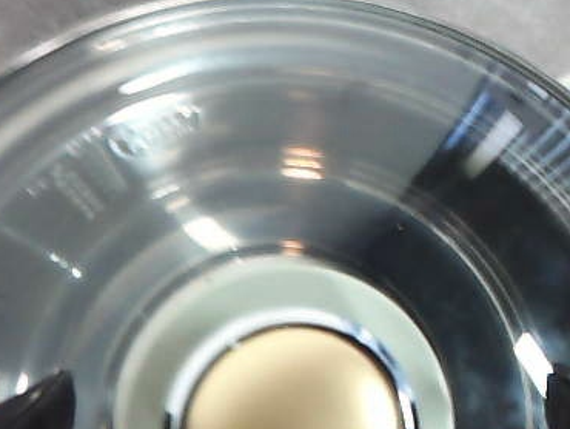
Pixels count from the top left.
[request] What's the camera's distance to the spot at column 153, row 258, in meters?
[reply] I'd estimate 0.224 meters.
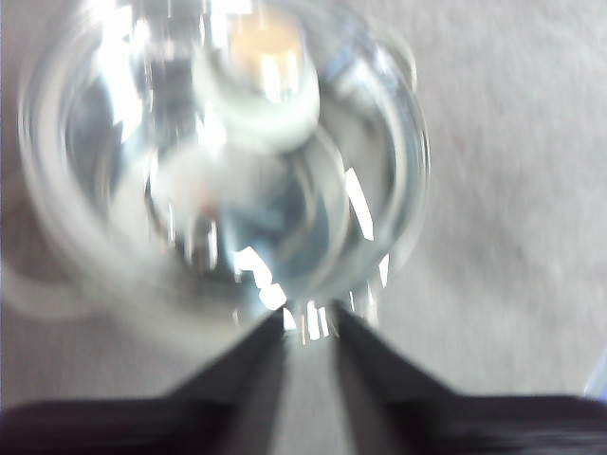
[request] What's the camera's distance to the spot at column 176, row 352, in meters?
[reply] I'd estimate 0.340 meters.
